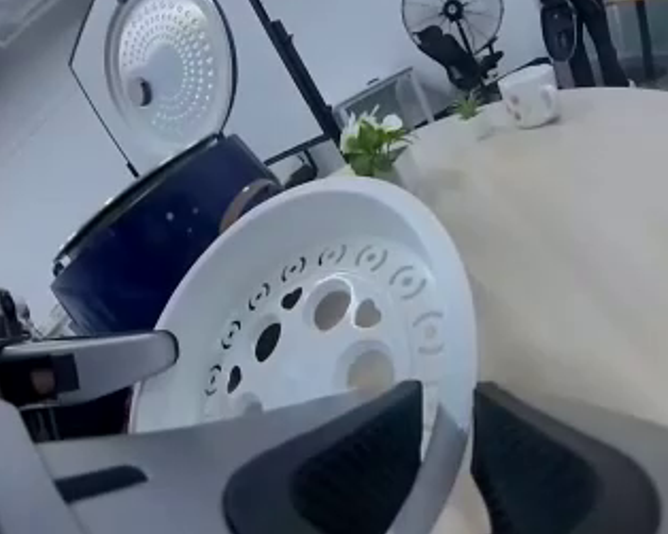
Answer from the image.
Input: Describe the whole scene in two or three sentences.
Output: A gripper with dark-tipped jaws holds a round white tray with cut-out holes over a pale table. To the left is a dark blue cooker with its lid open, and small plants and a white mug sit toward the far edge of the table. A fan and a person's legs in dark trousers can be seen in the background.
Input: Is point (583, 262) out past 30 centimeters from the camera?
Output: no
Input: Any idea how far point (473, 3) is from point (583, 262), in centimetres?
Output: 259.9 centimeters
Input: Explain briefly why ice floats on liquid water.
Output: Ice is less dense than liquid water because its molecules are arranged in a more open structure when frozen.
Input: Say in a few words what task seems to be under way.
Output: Moving a white steamer tray near a rice cooker
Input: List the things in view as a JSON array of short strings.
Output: ["white tray with holes", "dark blue cooker with open lid", "gripper jaws", "potted plant with white flowers", "small green plant", "white mug", "fan", "pale table", "person's legs"]
